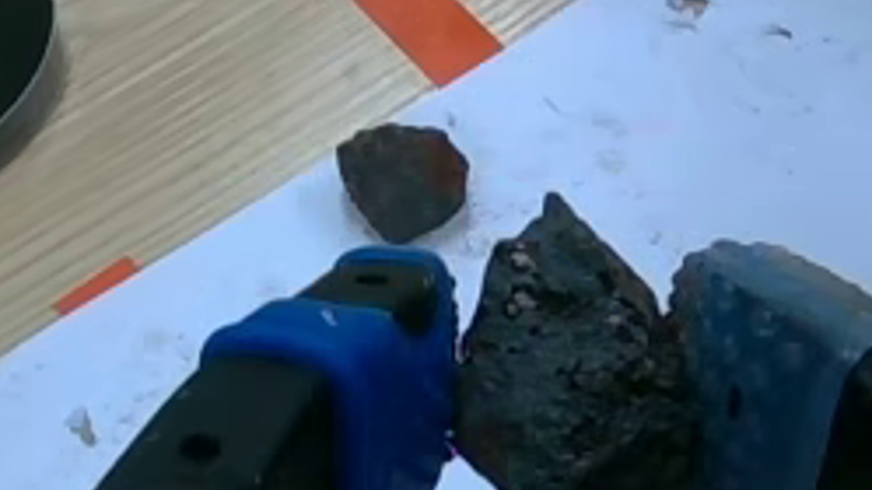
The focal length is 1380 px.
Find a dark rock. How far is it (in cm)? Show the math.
Location: (576, 362)
Opposite edges: (491, 484), (665, 316)
Span in the image = √((665 − 491)² + (484 − 316)²) = 242 px
True span ≈ 2.4 cm
Distance = focal length × true span / span in the image = 1380 × 2.4 / 242 = 13.7 cm
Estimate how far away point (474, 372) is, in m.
0.14
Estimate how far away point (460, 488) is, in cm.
27.8
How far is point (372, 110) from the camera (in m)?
0.33
